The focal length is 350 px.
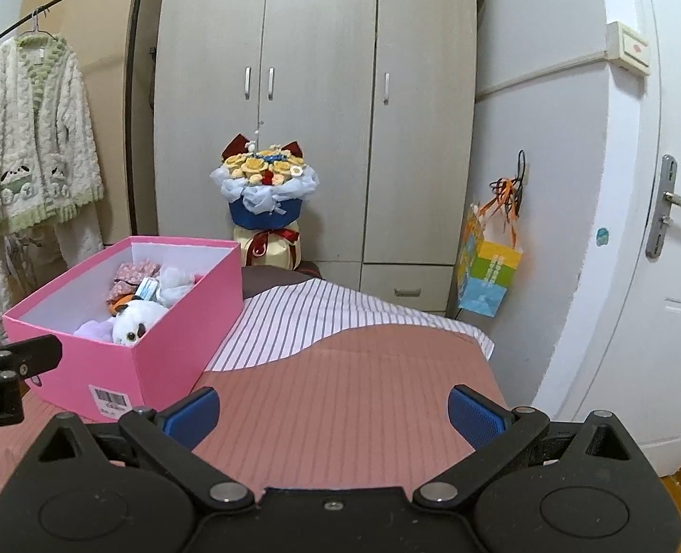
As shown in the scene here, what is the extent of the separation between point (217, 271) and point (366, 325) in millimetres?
231

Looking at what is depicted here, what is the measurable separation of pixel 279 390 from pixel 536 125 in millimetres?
844

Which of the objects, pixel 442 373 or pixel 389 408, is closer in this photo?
pixel 389 408

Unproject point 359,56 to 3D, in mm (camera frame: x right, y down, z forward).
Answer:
(62, -700, 966)

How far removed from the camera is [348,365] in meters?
0.428

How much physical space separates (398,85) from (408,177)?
312mm

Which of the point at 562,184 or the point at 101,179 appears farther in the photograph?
the point at 101,179

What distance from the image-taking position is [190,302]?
1.127ft

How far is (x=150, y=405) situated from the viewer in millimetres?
266

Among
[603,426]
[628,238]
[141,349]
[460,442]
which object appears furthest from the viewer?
[628,238]

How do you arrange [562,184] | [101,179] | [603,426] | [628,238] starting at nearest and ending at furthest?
[603,426] < [628,238] < [562,184] < [101,179]

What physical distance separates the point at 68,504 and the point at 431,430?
34.9cm

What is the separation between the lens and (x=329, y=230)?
3.860 ft

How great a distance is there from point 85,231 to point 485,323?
4.736 ft

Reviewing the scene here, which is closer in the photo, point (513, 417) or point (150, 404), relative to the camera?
point (513, 417)

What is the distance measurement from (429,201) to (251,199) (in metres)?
0.622

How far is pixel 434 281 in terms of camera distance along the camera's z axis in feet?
4.225

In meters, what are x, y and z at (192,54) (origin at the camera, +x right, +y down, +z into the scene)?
(-0.462, -0.724, 0.903)

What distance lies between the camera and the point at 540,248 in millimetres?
724

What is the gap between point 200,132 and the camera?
3.306ft

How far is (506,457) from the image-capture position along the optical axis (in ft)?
0.205

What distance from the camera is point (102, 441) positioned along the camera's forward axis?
69 mm

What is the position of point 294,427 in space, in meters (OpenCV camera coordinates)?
(-0.045, 0.147, 0.324)
